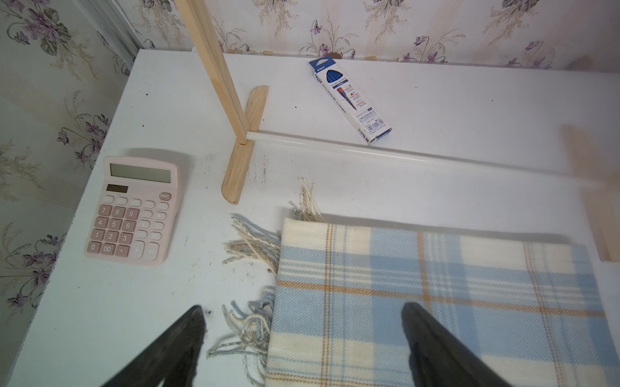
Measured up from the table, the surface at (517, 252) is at 1.9 cm.
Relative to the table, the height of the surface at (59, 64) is 6.6 cm.
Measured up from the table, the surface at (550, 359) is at 1.6 cm.
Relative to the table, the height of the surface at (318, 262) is 2.0 cm.
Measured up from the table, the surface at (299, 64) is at 0.0 cm.
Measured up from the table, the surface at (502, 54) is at 0.0 cm.
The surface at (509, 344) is 1.7 cm above the table.
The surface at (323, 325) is 1.6 cm above the table.
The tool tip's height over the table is 23.4 cm.
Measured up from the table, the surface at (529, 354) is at 1.7 cm.
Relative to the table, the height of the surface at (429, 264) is 1.7 cm.
